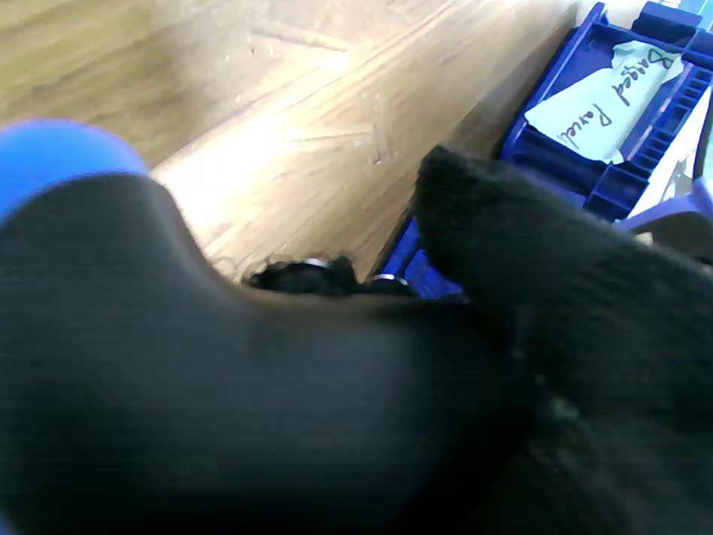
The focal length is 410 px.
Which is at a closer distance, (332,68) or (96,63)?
(96,63)

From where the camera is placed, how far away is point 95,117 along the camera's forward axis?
0.376 ft

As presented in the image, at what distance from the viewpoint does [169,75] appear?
0.410 ft

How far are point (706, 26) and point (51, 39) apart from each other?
515 millimetres

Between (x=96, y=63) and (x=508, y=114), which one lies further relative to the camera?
(x=508, y=114)

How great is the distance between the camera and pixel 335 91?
0.192m

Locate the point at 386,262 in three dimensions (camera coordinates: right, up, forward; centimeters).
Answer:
(2.7, 0.4, 36.7)

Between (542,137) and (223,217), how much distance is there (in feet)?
1.151

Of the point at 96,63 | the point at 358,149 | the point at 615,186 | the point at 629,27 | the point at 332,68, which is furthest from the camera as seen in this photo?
the point at 629,27

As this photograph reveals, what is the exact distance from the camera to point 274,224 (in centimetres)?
20.9

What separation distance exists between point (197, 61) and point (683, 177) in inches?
31.96

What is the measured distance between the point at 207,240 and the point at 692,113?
0.434 m

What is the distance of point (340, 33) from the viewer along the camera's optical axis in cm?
17.5

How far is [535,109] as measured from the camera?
0.416m

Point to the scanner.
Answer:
(83, 335)

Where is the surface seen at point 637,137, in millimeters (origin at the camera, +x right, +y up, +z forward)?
(258, 120, 384)

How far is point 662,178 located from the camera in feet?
2.266

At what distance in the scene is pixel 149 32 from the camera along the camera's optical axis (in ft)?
0.374
